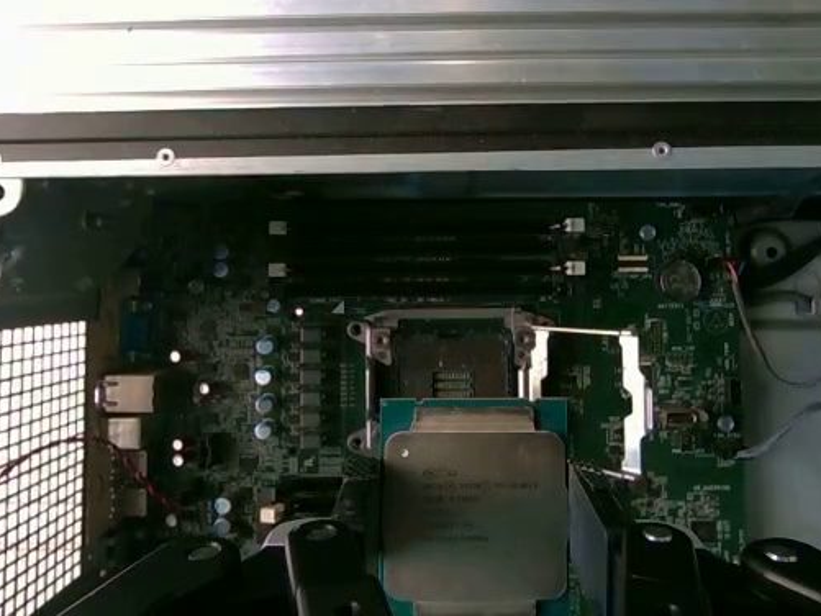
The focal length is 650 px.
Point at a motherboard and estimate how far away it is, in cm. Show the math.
Pixel: (295, 317)
Edge pixels: (126, 371), (739, 380)
Size in the image = √((739 − 126)² + (380 − 371)²) = 613 px
Real size ≈ 29.5 cm
Depth = focal length × real size / size in the image = 650 × 29.5 / 613 = 31.3 cm
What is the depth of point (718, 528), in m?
0.314
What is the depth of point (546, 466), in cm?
15.0
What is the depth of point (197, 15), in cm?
35.2
